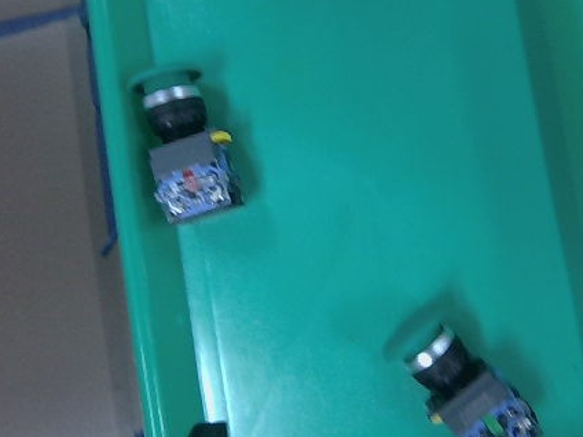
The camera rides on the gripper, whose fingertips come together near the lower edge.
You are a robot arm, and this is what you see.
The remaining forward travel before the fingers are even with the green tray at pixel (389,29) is 20 cm.
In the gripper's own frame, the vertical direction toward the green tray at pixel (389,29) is up.
